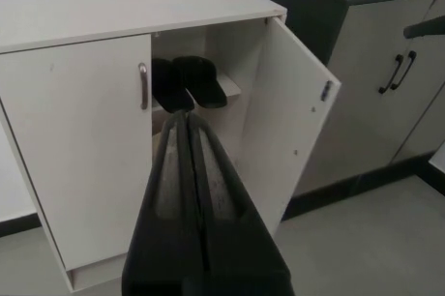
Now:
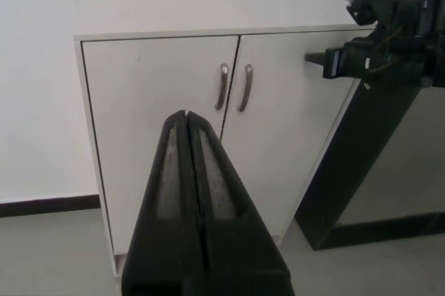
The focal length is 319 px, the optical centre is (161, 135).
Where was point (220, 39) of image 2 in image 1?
[134, 38]
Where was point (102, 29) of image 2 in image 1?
[6, 40]
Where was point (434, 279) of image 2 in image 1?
[365, 233]
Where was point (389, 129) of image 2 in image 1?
hidden
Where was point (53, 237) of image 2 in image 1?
[0, 265]
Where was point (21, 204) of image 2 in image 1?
out of view
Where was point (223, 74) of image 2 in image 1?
[143, 74]
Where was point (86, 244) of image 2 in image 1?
[37, 265]
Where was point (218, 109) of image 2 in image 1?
[144, 109]
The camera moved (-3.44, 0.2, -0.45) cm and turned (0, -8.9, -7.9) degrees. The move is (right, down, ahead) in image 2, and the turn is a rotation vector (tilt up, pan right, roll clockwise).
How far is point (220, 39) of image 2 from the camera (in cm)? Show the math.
In image 1: (134, 38)
Lens distortion: small
Without the rotation = (134, 38) rotated by (0, 8.9, 7.9) degrees = (197, 38)
Disparity in x = 197 - 220 = -23 px
Pixels from centre = 197 - 161 = 36 px
Depth = (focal length * move right - pixels from centre * move ahead) / disparity = (319 * (-3.44) - 36 * (-0.45)) / (-23) = (-1097.36 - (-16.2)) / (-23) = -1081.16 / (-23) = 47.0 cm
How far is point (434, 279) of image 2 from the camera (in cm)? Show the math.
In image 1: (365, 233)
Lens distortion: small
Without the rotation = (365, 233) rotated by (0, 8.9, 7.9) degrees = (425, 279)
Disparity in x = 425 - 434 = -9 px, too small to triangulate
Depth ≈ 98.2 cm
